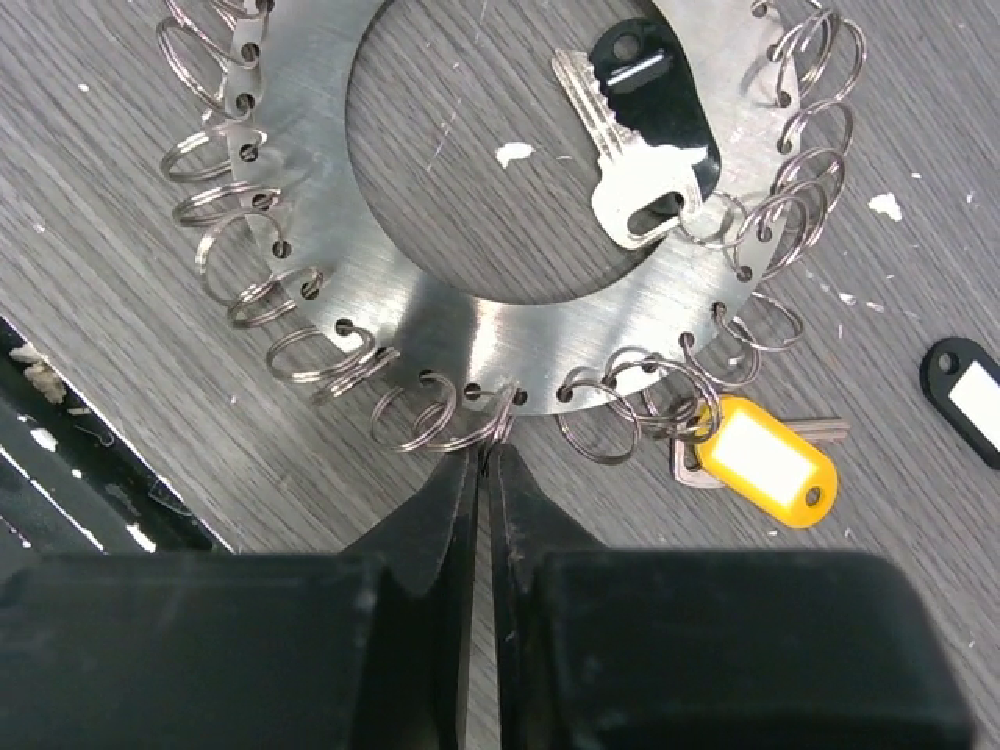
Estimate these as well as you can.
Question: Would moving the gripper leftward in the image take it from the black tag at pixel 960,375 toward the silver key at pixel 641,172?
Answer: yes

Question: To correct an aim that landed on the black tag at pixel 960,375 when the silver key at pixel 641,172 was the target, which way in the image should it move, right or left?
Answer: left

Question: Which of the image's two halves, left or right, should you print if you want the yellow-tagged key at pixel 755,453 out of the print?
Answer: left

